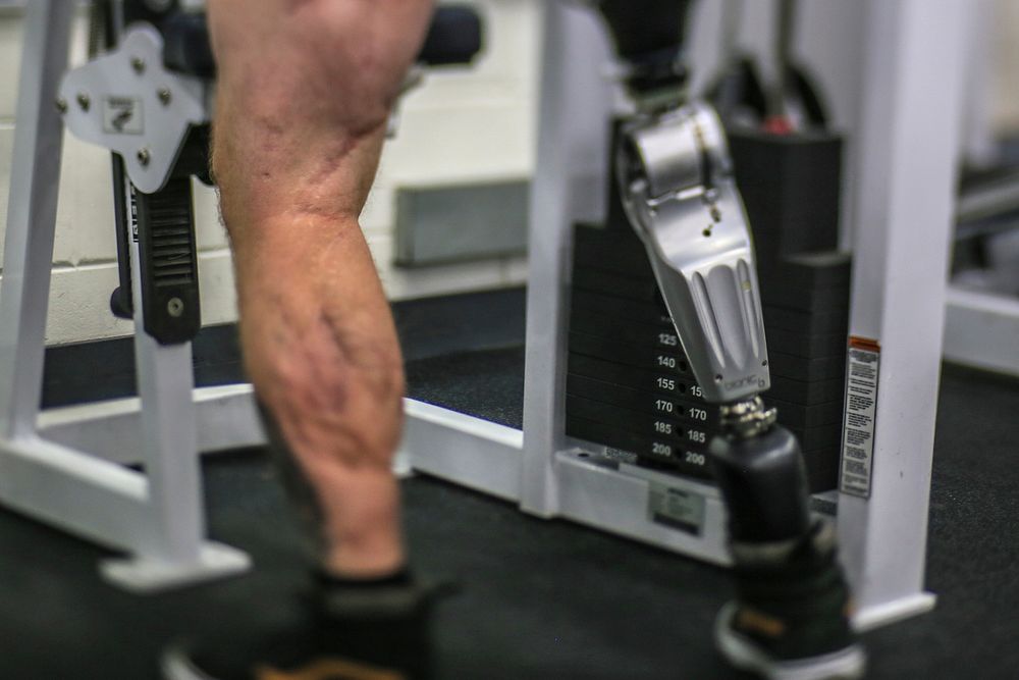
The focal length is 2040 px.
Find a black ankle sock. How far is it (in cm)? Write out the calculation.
Position in the image: (363, 581)
Opposite edges: (315, 580), (413, 579)
Size in pixels = √((413 − 315)² + (580 − 579)²) = 98 px
Actual size ≈ 8.3 cm
Distance from the camera = focal length × actual size ÷ size in pixels = 2040 × 8.3 ÷ 98 = 172.8 cm
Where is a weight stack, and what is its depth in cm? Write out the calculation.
Position in the image: (800, 282)
Opposite edges: (785, 136), (824, 487)
Size in pixels = √((824 − 785)² + (487 − 136)²) = 353 px
Actual size ≈ 38.8 cm
Distance from the camera = focal length × actual size ÷ size in pixels = 2040 × 38.8 ÷ 353 = 224.2 cm
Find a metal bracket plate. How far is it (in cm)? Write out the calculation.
Position in the image: (135, 106)
Opposite edges: (104, 55), (171, 169)
Size in pixels = √((171 − 104)² + (169 − 55)²) = 132 px
Actual size ≈ 14.3 cm
Distance from the camera = focal length × actual size ÷ size in pixels = 2040 × 14.3 ÷ 132 = 221.0 cm
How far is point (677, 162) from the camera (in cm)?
199.3
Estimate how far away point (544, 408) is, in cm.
237.4
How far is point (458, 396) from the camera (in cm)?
248.5
